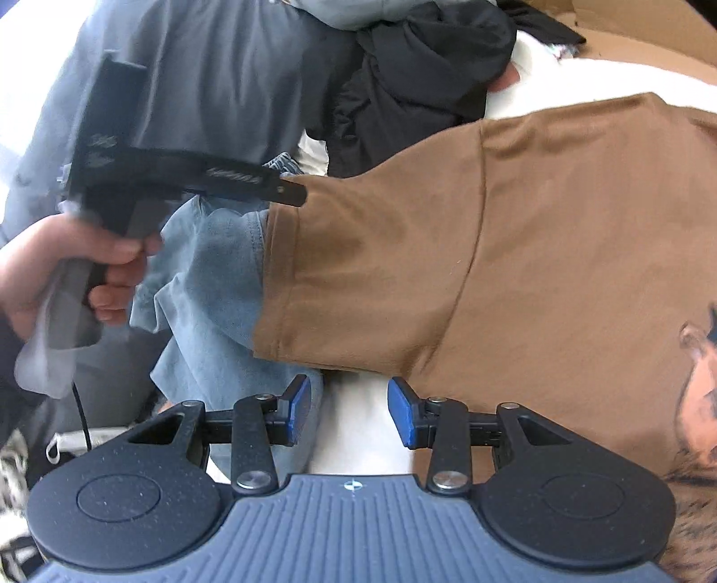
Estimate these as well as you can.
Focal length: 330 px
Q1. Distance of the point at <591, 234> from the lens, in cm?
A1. The camera is 17.6 centimetres from the point at <591, 234>.

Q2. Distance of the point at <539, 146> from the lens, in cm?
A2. The camera is 21.6 centimetres from the point at <539, 146>.

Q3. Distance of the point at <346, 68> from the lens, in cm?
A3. The camera is 31.5 centimetres from the point at <346, 68>.

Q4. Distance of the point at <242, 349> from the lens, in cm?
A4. The camera is 24.6 centimetres from the point at <242, 349>.

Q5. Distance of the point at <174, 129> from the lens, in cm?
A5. The camera is 32.3 centimetres from the point at <174, 129>.

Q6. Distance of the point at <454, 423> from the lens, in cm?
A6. The camera is 8.2 centimetres from the point at <454, 423>.

